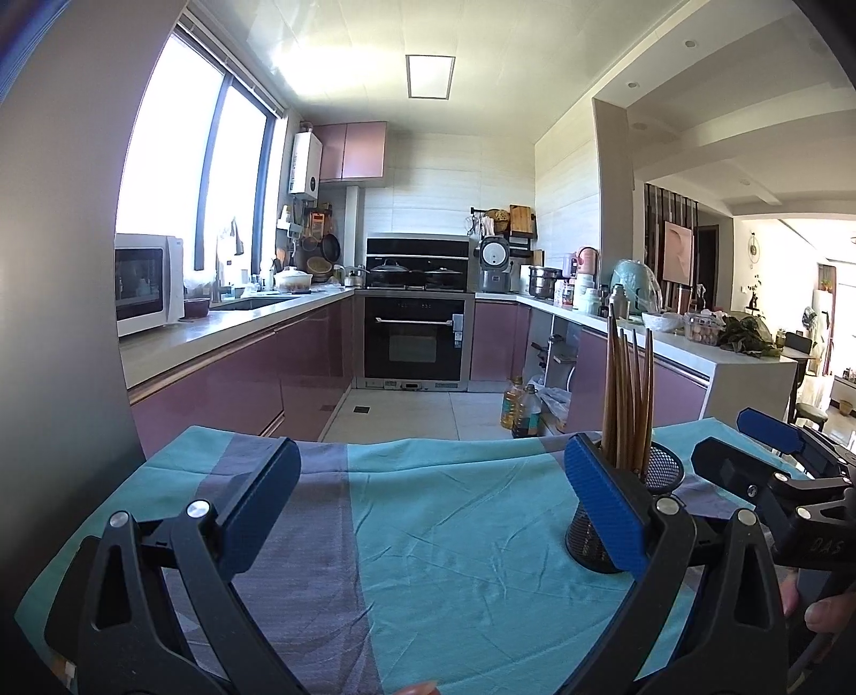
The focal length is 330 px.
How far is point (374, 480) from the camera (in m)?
0.333
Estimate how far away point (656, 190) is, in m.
2.651
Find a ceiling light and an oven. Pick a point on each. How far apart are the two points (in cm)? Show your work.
Ceiling light: at (429, 73), depth ≈ 159.7 cm
Oven: at (417, 334), depth ≈ 252.6 cm
Offset in the image plane ≈ 168.0 cm
Depth offset = 252.6 - 159.7 = 92.9 cm
Straight-line distance = √(offset in the image plane² + depth offset²) = √(168.0² + 92.9²) = 192.0 cm
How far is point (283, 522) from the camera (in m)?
0.252
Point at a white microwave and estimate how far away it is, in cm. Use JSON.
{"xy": [155, 283], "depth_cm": 60.9}
